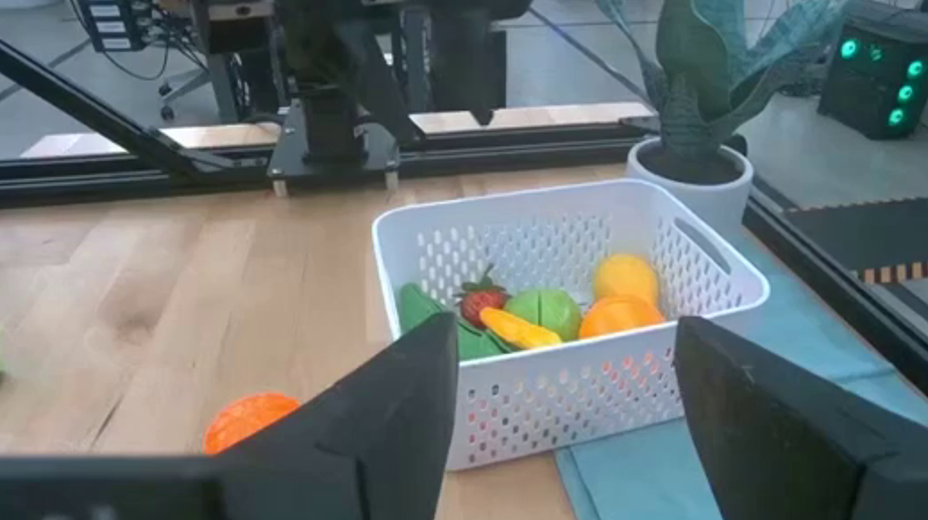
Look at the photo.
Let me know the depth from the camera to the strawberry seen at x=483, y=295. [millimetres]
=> about 376 millimeters
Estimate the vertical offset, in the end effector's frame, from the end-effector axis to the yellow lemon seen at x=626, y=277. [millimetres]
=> down 93 millimeters
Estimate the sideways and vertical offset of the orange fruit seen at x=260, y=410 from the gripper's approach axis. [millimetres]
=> left 138 millimeters; down 119 millimeters
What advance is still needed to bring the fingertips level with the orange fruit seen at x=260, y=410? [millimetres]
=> about 150 millimeters
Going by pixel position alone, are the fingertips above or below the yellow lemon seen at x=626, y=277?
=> below
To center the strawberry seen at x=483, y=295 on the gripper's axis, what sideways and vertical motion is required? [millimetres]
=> left 29 millimeters; down 100 millimeters
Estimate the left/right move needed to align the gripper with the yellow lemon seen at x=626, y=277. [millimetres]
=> right 65 millimeters
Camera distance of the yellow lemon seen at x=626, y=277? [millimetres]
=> about 385 millimeters
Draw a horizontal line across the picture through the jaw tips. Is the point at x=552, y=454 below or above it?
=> below
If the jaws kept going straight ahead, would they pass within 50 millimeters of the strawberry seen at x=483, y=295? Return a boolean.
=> false
